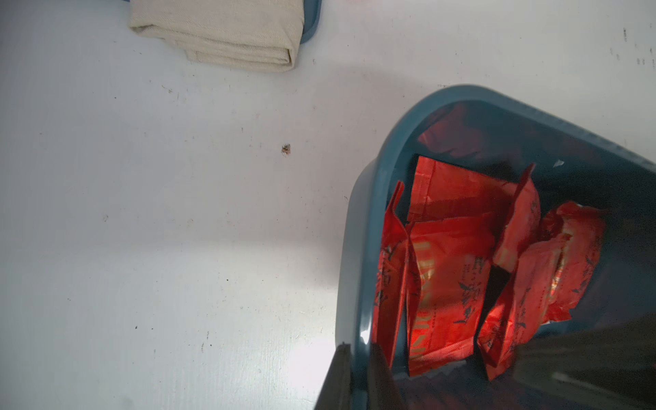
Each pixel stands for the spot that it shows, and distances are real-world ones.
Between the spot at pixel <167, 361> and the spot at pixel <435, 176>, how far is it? 27.9 cm
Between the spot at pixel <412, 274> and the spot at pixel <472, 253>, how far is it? 4.7 cm
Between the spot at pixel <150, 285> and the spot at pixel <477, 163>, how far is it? 29.8 cm
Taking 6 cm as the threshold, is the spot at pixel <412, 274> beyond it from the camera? yes
